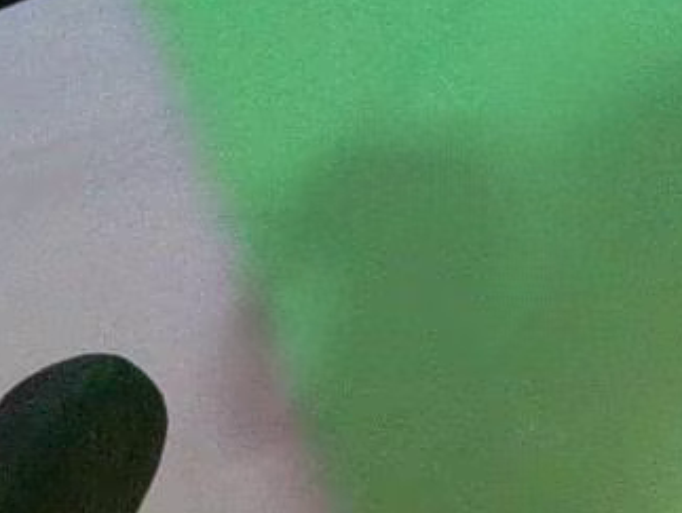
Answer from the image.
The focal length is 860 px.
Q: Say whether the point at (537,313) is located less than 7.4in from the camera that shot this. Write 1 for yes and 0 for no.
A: 0
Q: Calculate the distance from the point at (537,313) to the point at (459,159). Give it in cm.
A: Straight line: 5cm.
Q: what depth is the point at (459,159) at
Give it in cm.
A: Approximately 22cm.
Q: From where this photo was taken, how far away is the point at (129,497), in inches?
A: Estimated at 4in.
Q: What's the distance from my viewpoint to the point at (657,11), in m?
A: Estimated at 0.20m.
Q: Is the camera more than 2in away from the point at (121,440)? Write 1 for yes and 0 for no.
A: 1
